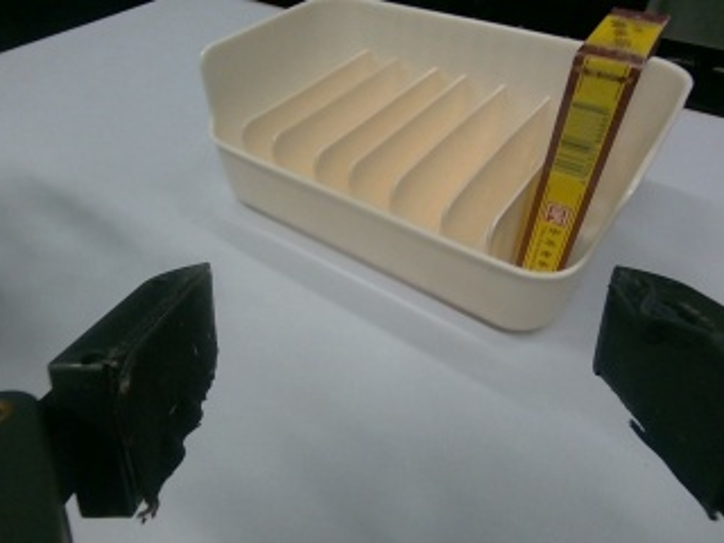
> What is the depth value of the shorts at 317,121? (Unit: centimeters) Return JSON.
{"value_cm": null}
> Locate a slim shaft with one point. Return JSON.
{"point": null}
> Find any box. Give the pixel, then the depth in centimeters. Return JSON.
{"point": [587, 145], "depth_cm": 20}
